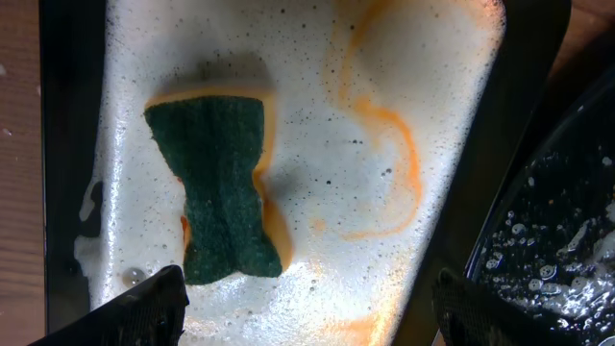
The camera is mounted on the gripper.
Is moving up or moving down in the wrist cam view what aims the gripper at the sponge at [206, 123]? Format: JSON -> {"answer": "up"}
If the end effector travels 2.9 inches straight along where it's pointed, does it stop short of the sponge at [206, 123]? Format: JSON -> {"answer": false}
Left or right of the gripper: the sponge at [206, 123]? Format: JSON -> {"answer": "left"}
